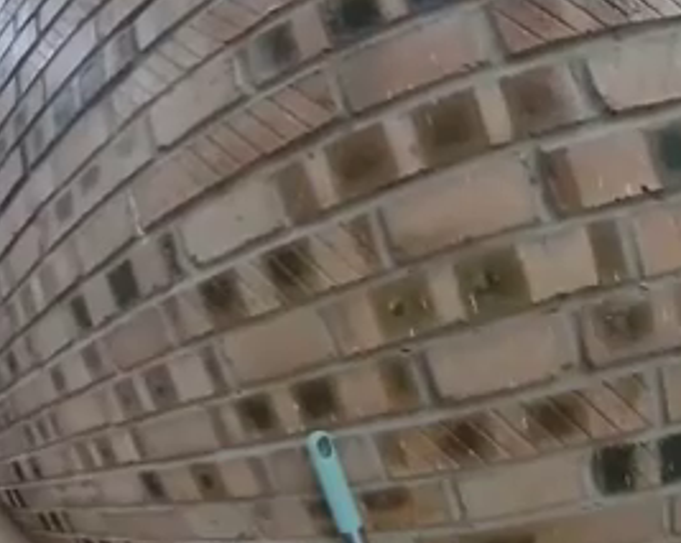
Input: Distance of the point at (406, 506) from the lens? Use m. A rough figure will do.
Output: Approximately 0.31 metres
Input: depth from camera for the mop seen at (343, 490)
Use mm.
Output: Approximately 335 millimetres
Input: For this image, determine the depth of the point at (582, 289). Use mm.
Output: Approximately 244 millimetres
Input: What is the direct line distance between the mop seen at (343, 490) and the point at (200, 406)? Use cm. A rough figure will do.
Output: Approximately 18 centimetres
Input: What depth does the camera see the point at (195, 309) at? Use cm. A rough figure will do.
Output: Approximately 38 centimetres
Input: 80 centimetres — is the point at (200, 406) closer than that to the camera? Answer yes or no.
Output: Yes
